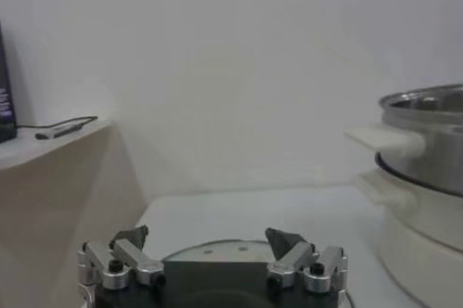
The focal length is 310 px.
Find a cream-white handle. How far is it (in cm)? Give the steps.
Location: (381, 138)
Endpoints: (346, 132), (425, 146)
Size in pixels = √((425 − 346)² + (146 − 132)²) = 80 px
Actual size ≈ 8.4 cm
Depth = focal length × actual size / size in pixels = 310 × 8.4 / 80 = 32.5 cm
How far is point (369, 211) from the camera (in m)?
0.546
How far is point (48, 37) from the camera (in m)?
0.708
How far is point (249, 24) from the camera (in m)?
0.638
